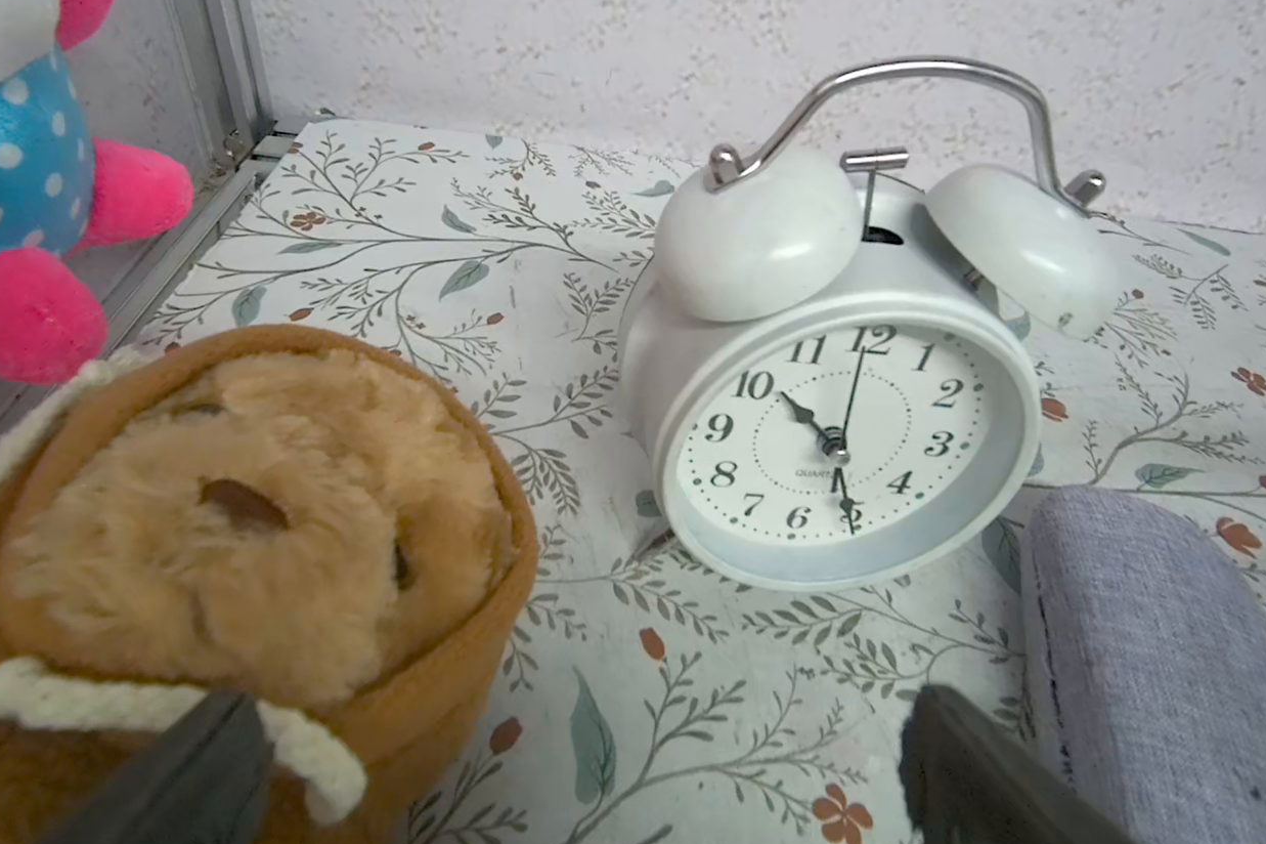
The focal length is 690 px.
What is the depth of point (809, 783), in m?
0.18
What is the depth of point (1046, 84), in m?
0.40
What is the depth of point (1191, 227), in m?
0.40
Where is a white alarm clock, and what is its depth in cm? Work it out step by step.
Location: (827, 369)
Opposite edges: (662, 217), (1038, 410)
Apparent size = √((1038 - 662)² + (410 - 217)²) = 423 px
Actual size ≈ 10.3 cm
Depth = focal length · actual size / apparent size = 690 · 10.3 / 423 = 16.8 cm
